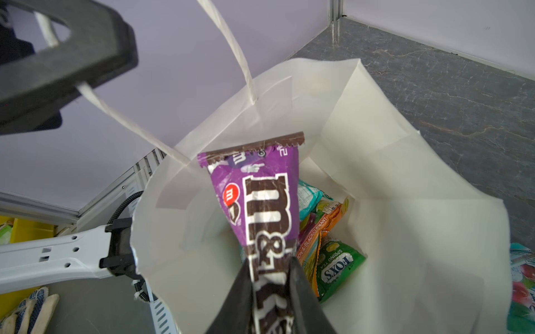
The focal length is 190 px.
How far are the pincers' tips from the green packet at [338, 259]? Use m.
0.176

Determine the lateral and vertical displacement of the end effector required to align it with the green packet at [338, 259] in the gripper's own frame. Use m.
0.087 right and 0.118 down

